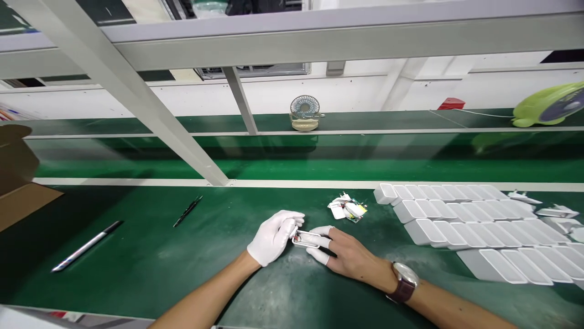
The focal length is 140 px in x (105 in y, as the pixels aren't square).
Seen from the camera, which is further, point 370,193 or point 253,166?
point 253,166

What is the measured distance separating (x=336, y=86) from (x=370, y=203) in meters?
2.143

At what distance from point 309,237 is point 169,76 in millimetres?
2953

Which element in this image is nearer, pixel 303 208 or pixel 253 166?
pixel 303 208

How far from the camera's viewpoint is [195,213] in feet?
1.384

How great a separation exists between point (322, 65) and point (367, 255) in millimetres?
2271

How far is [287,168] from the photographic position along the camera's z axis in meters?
0.569

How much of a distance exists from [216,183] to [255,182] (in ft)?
0.407

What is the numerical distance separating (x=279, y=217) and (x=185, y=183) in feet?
1.416

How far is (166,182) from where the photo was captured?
0.537 metres

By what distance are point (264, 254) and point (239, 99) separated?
72.3cm

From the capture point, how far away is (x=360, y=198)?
0.429 meters

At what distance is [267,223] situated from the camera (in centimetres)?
29.3

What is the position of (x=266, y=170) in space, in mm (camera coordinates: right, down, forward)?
(-110, 26, 557)

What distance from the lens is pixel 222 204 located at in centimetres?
43.6

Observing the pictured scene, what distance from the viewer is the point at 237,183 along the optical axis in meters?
0.500

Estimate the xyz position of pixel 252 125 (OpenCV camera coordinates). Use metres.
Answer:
(-0.220, -0.276, 0.750)

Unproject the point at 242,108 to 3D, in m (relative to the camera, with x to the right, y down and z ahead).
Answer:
(-0.243, -0.354, 0.668)

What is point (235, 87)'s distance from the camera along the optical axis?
0.584 m

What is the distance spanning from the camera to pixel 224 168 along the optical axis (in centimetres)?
58.9
